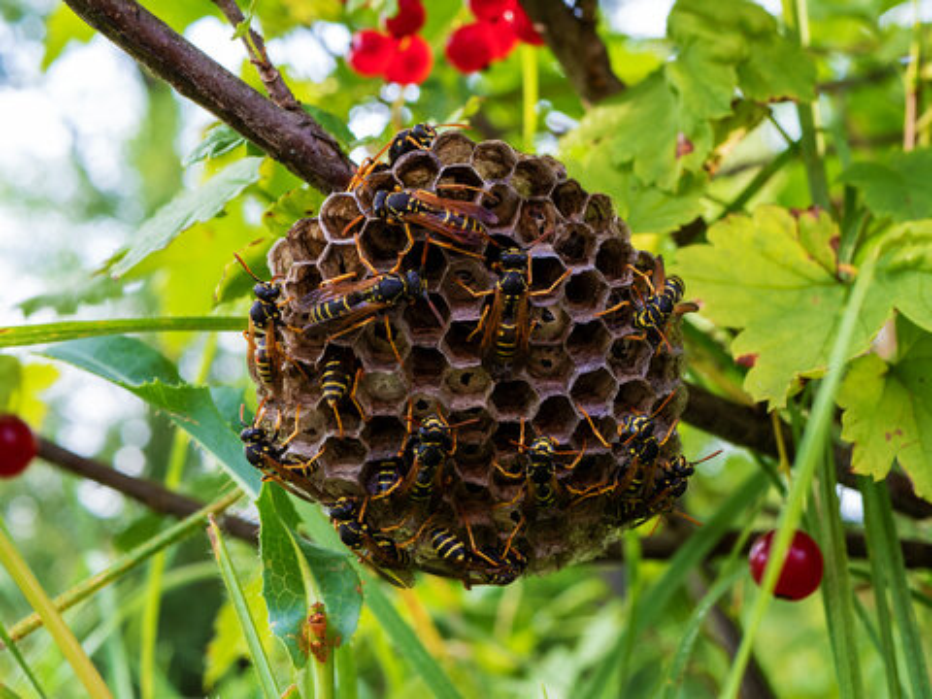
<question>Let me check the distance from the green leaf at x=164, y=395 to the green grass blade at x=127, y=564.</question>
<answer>The estimated distance from the green grass blade at x=127, y=564 to the green leaf at x=164, y=395 is 0.026 m.</answer>
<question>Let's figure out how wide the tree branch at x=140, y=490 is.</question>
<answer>The width of the tree branch at x=140, y=490 is 0.004 m.</answer>
